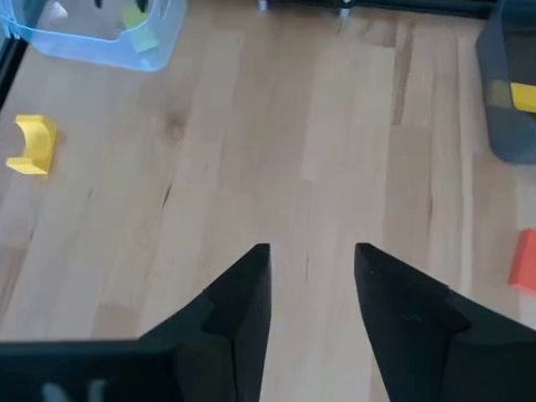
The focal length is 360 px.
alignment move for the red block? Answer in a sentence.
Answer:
Jog 0.238 meters to the right and 0.127 meters down.
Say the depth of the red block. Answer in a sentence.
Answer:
The red block sits about 0.357 meters away.
